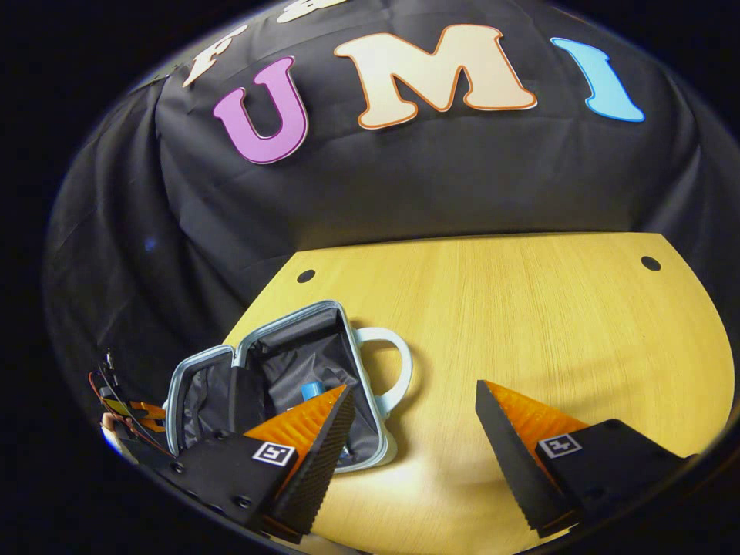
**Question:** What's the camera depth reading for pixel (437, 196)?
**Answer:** The range from the camera to pixel (437, 196) is 0.532 metres.

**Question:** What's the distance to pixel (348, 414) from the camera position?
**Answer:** The distance from the camera to pixel (348, 414) is 0.129 metres.

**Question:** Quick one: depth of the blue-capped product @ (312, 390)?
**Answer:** Seen from the camera, the blue-capped product @ (312, 390) lies at a depth of 0.345 metres.

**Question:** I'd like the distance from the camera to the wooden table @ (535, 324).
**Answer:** From where the picture was taken, the wooden table @ (535, 324) is about 0.338 metres away.

